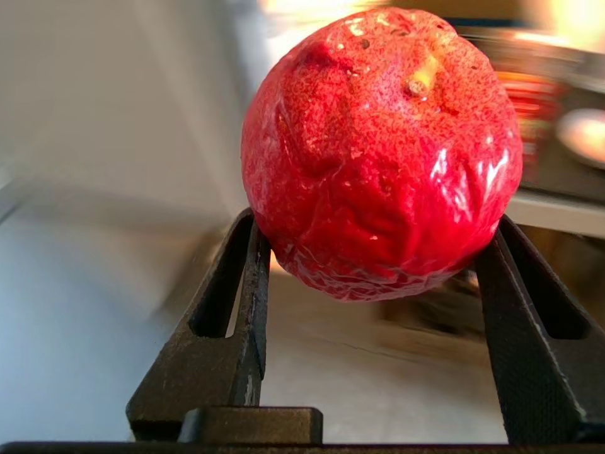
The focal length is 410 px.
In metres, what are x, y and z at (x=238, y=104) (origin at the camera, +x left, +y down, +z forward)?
(0.054, -0.102, 0.347)

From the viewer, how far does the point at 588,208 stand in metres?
0.416

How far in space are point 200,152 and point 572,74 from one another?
50.7 cm

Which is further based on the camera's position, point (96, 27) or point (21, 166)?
point (21, 166)

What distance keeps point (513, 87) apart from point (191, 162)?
1.394 feet

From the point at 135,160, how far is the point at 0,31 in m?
0.147

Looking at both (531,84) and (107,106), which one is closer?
(107,106)

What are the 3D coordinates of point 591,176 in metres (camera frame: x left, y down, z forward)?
(-0.330, -0.058, 0.437)

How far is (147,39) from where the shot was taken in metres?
0.308

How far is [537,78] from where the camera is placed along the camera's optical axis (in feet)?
1.733

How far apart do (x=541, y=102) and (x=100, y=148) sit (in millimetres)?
534

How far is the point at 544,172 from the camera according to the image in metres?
0.456

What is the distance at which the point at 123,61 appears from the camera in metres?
0.331

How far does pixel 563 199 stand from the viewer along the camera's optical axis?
1.422 ft

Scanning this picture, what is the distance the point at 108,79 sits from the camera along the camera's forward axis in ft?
1.160

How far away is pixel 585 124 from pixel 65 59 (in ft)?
1.842

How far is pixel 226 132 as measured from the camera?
374 millimetres

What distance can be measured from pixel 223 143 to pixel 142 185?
0.146 metres

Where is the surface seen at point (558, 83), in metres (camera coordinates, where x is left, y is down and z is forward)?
(-0.347, -0.196, 0.524)

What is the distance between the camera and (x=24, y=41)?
0.341 metres
